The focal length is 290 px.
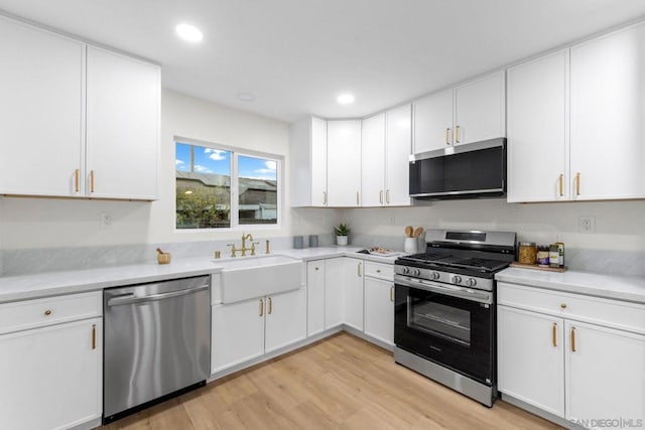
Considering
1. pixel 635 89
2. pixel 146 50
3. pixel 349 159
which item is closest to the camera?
pixel 635 89

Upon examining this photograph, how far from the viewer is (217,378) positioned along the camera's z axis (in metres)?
2.40

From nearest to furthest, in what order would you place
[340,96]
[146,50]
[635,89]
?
1. [635,89]
2. [146,50]
3. [340,96]

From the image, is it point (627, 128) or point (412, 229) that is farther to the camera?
point (412, 229)

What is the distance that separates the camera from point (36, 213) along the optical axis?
2.09m

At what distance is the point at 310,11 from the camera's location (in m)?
1.67

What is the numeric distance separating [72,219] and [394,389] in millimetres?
2848

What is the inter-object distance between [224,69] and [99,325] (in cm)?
205

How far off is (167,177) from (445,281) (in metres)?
2.66

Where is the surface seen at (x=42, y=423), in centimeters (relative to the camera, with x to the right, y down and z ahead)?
(-160, 119, 164)

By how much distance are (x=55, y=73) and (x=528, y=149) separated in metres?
3.34

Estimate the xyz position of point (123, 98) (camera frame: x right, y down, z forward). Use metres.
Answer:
(-1.46, -0.86, 2.11)

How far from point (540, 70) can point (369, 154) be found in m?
1.68

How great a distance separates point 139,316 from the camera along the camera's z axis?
193 centimetres

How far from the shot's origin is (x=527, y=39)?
1.94 metres

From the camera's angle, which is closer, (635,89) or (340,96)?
(635,89)

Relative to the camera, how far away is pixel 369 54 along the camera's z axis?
2133 mm

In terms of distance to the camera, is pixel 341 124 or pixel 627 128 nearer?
pixel 627 128

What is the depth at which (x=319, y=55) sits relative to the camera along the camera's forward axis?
2.14 metres

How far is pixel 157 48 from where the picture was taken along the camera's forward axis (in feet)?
6.73

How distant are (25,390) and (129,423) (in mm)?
620

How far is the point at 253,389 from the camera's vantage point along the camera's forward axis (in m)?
2.28

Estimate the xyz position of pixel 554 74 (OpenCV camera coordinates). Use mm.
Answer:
(1662, -1010, 2049)
